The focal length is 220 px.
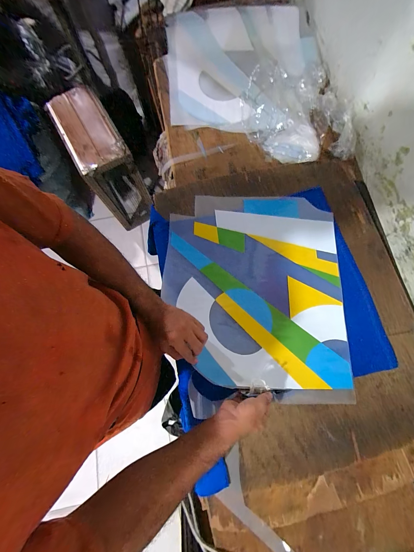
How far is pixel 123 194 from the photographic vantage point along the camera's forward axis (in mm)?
1428

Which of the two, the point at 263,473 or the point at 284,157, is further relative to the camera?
the point at 284,157

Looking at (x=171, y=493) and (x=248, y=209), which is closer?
(x=171, y=493)

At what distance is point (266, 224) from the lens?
660mm

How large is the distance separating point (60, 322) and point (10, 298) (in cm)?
6.6

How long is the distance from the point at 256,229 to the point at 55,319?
1.822 ft

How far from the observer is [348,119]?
2.325 ft

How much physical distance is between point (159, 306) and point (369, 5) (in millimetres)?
997

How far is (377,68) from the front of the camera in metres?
0.633

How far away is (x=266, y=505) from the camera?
0.483 meters

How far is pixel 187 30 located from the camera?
783 mm

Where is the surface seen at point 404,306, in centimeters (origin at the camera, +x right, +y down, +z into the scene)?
(52.3, 7.9, 59.4)

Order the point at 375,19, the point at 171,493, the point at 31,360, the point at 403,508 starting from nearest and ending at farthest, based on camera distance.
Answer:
the point at 31,360
the point at 171,493
the point at 403,508
the point at 375,19

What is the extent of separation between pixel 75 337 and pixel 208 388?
32.7 cm

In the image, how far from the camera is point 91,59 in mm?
1548

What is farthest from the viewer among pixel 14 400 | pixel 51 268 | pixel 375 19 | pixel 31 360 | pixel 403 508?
pixel 375 19

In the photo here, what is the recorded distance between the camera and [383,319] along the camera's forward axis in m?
0.568

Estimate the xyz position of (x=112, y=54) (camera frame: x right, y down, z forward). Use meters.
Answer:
(-0.599, -1.401, 1.422)

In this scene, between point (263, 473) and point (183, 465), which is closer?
point (183, 465)

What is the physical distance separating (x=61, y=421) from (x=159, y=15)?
4.015 ft

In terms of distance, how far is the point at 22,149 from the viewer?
3.514ft

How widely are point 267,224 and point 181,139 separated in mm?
410

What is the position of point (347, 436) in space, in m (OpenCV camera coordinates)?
(0.315, 0.358, 0.503)
